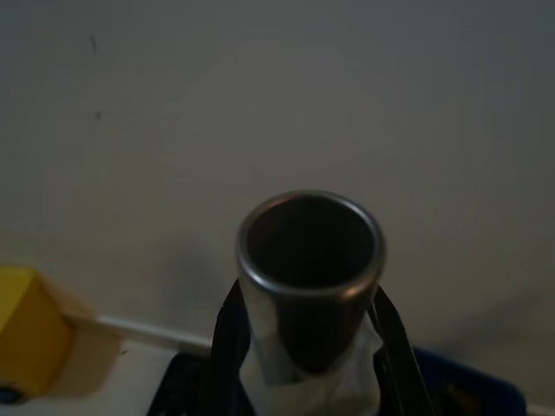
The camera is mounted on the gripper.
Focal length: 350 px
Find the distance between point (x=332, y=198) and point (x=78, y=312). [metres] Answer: 0.913m
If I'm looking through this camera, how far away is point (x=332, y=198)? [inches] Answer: 2.9in
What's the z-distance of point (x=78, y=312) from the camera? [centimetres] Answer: 81.0cm
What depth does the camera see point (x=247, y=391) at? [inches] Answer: 2.6in
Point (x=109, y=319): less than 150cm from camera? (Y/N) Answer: Y
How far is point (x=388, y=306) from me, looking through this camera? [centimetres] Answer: 6.7cm
